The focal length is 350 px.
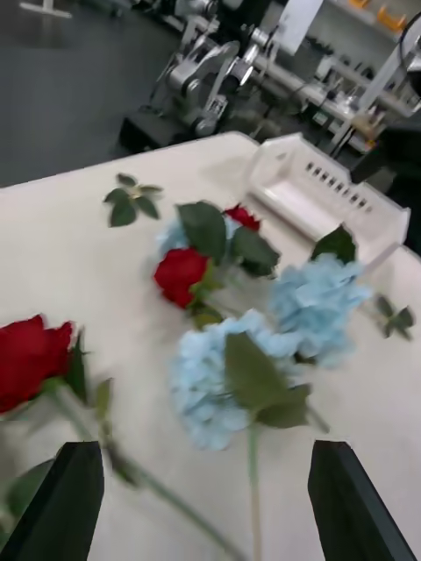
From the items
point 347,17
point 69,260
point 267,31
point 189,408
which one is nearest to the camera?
point 189,408

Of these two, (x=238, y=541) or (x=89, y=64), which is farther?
(x=89, y=64)

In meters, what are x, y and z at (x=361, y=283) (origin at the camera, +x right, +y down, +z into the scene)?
(0.340, 0.006, 0.761)

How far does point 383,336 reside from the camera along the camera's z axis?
652 mm

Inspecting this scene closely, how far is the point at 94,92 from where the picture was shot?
2779 mm

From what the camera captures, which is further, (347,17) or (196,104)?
(347,17)

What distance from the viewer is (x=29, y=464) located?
28.4cm

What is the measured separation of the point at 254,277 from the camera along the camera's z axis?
605mm

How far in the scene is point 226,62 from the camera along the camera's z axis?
2.003 m

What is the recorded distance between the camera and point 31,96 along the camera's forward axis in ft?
7.575

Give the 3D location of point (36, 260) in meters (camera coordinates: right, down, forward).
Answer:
(-0.216, -0.025, 0.429)

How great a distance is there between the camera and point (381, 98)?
459.0 cm

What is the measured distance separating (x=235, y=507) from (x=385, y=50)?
574.4 cm

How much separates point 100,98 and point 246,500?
308.2 centimetres

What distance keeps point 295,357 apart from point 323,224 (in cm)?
48.1

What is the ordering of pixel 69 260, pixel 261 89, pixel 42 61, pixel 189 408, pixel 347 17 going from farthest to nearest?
pixel 347 17
pixel 261 89
pixel 42 61
pixel 69 260
pixel 189 408

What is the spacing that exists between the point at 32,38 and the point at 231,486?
153.44 inches

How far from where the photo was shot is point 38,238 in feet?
1.494

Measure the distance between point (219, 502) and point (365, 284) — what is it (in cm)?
59.0

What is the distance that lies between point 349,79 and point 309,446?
18.059 ft

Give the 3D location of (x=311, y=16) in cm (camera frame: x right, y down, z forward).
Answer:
(74.4, -191.3, 245.2)

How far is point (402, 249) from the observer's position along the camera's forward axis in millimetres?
1027
